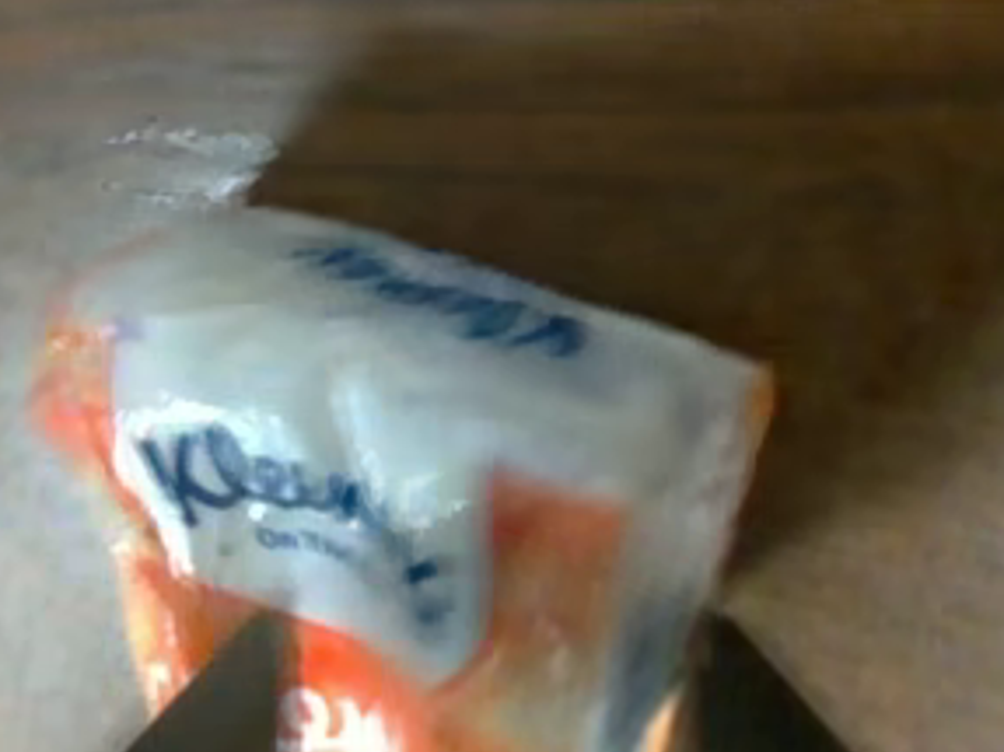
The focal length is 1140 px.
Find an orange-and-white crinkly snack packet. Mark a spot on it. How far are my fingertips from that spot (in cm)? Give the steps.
Where the fingertips would meet: pixel (480, 675), depth ≈ 9.5 cm
Orange-and-white crinkly snack packet: pixel (418, 456), depth ≈ 8.2 cm
Ahead = object depth − fingertip depth = 8.2 − 9.5 = -1.3 cm
Right of the fingertips ≈ -0.5 cm
Down from the fingertips ≈ -2.1 cm
Distance = √(ahead² + right² + down²) = √((-1.3)² + (-0.5)² + (-2.1)²) = 2.5 cm
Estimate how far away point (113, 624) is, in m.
0.160
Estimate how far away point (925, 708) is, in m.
0.097
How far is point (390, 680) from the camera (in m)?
0.089
